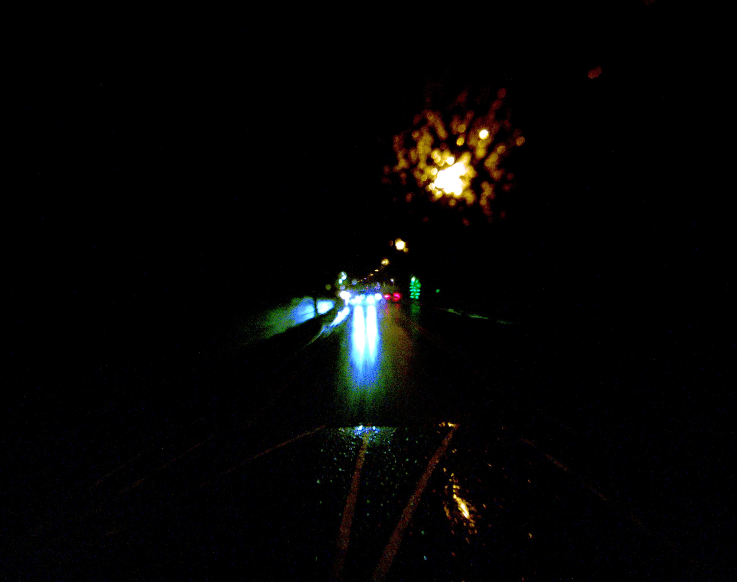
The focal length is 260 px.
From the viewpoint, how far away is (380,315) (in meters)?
17.5

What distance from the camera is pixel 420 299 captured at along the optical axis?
109ft

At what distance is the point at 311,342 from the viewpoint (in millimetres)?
8265

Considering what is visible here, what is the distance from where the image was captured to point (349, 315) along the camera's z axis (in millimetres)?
18984

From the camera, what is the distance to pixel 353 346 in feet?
26.2

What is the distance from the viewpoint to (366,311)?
29857mm

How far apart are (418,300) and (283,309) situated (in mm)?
24990

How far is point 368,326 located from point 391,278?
146 feet

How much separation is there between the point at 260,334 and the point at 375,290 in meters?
50.3

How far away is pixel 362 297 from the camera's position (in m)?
30.0

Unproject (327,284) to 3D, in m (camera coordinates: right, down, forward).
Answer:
(-3.44, -0.75, 20.74)

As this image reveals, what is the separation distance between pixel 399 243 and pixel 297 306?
9.51 m

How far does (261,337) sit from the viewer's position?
737cm

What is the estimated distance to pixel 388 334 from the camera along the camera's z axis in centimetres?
982

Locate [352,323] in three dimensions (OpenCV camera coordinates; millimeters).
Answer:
(-961, 1594, 13916)

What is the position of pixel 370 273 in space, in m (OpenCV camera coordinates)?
(0.05, -3.95, 50.58)
